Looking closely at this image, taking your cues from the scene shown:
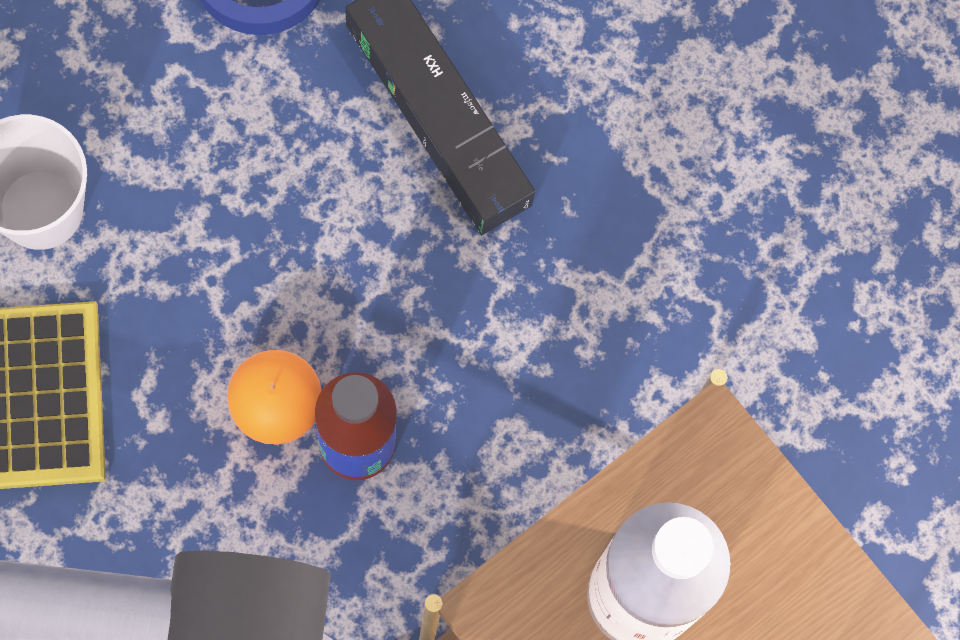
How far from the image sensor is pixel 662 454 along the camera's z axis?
140.5 cm

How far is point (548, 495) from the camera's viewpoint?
5.513 feet

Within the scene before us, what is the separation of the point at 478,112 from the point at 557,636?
1.551 ft

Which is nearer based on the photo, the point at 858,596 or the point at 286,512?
the point at 858,596

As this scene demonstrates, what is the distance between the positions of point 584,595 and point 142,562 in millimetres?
407

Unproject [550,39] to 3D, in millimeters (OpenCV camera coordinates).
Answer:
(53, -211, 1763)

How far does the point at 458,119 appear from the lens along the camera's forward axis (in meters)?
1.703

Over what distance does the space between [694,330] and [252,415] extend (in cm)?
33.2

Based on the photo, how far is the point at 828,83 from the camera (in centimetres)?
176.4

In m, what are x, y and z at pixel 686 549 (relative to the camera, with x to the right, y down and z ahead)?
(0.105, 0.117, 1.191)

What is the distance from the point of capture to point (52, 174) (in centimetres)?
171.8

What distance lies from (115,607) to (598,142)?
800mm

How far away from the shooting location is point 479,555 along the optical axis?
1.668 m

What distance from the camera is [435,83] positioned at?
5.605 feet

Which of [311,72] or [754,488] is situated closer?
[754,488]

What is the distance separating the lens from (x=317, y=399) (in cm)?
157.7

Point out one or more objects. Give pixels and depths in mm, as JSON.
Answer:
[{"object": "box", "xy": [441, 110], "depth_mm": 1704}]
